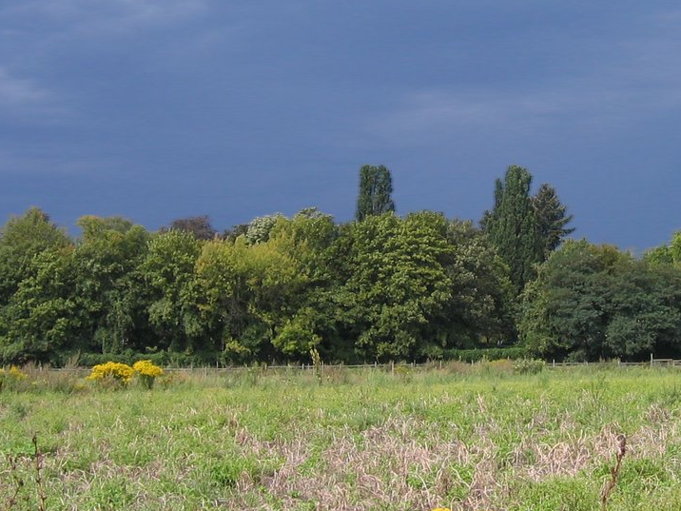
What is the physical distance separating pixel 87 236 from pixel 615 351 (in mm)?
32565

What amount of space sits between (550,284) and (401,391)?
52.0 metres

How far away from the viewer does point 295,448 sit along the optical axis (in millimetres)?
11428

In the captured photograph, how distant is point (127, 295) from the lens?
65.4 meters

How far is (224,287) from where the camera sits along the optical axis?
63207mm

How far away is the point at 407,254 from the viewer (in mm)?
64155

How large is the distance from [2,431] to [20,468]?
10.4 feet

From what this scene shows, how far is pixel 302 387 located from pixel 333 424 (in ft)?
24.5

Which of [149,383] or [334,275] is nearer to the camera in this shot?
[149,383]

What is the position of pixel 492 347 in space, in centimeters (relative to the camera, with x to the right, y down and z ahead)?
(971, 589, 7064)

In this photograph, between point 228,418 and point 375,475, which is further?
point 228,418

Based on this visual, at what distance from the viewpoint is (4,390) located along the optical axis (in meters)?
23.7

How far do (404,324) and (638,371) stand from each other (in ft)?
123

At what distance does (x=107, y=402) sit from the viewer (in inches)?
714

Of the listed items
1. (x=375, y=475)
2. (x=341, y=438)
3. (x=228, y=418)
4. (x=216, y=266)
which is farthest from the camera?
(x=216, y=266)

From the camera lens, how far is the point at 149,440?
500 inches

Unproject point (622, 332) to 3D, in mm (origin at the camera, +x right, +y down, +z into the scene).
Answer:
(16737, 4637, 64822)

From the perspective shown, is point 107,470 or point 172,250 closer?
point 107,470

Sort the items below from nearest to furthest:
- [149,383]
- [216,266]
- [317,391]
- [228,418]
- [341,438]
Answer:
[341,438]
[228,418]
[317,391]
[149,383]
[216,266]

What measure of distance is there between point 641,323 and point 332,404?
52.7 m

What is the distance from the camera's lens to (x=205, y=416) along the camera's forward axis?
14487 millimetres

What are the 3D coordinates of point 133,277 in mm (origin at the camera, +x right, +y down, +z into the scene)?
(-11860, 1164, 66562)

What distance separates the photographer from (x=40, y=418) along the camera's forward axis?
15.2 m
